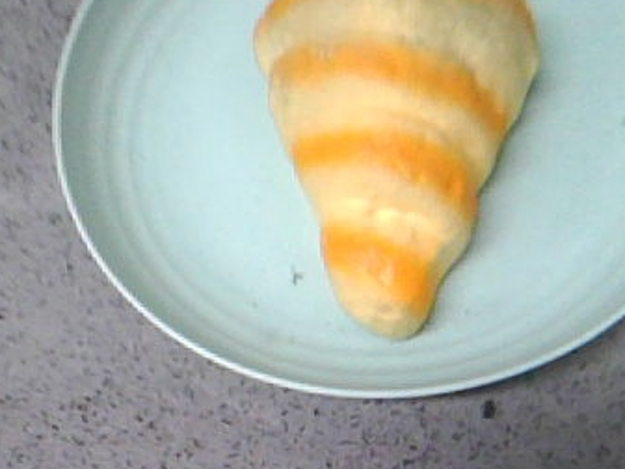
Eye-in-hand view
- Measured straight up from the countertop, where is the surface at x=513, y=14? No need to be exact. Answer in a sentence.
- Measured up from the countertop, the surface at x=513, y=14 is at 0.04 m.
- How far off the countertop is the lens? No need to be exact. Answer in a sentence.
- The camera is 0.26 m above the countertop.
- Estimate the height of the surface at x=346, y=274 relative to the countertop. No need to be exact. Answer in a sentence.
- The surface at x=346, y=274 is 0.02 m above the countertop.
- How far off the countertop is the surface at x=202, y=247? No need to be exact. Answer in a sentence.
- Relative to the countertop, the height of the surface at x=202, y=247 is 0.00 m.
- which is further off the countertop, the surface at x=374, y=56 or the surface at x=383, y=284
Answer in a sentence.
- Of the surface at x=374, y=56 and the surface at x=383, y=284, the surface at x=374, y=56 is higher.
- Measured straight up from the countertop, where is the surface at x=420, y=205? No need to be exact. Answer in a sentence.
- Measured up from the countertop, the surface at x=420, y=205 is at 0.03 m.
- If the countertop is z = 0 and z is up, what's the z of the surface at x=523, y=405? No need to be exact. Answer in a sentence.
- Relative to the countertop, the height of the surface at x=523, y=405 is 0.00 m.
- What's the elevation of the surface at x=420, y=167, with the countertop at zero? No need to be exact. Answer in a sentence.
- The surface at x=420, y=167 is 0.04 m above the countertop.
